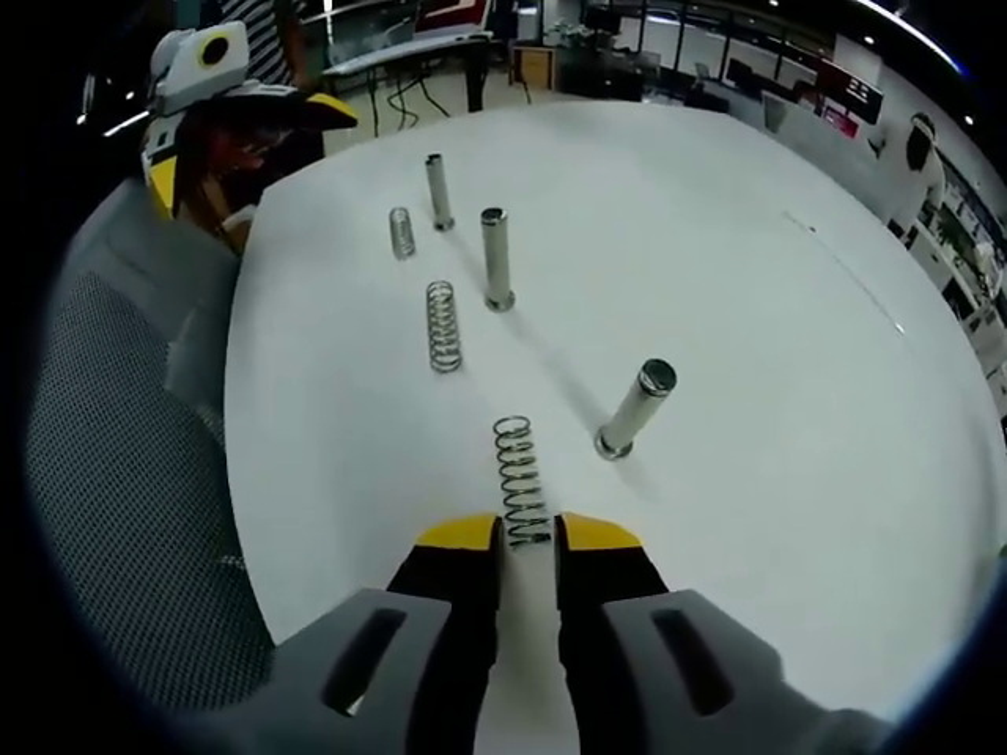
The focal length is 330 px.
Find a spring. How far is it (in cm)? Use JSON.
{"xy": [526, 518], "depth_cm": 12.1}
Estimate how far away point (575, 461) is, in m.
0.13
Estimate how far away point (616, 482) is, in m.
0.13
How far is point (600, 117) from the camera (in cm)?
43.1
